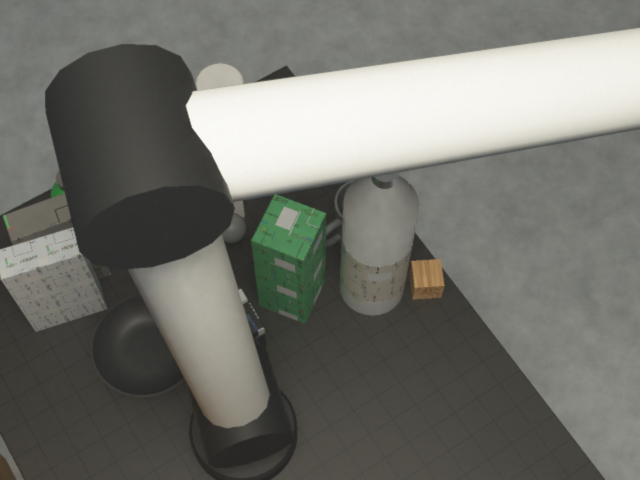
How far is point (346, 255) located from the box @ (51, 280)? Spell it out.
Thirty-six centimetres
For this image, is the camera closer to point (580, 9) or not, when compared with the bottle @ (377, 242)?
No
what is distance of the cube @ (426, 279) to the camera
Spell it out.
One hundred thirty-seven centimetres
How far from the camera would you say the box @ (51, 280) is? Spell it out.
One hundred twenty-seven centimetres
So how far away from us is point (422, 50) in this picture? Spell it out.
Two hundred sixty-five centimetres
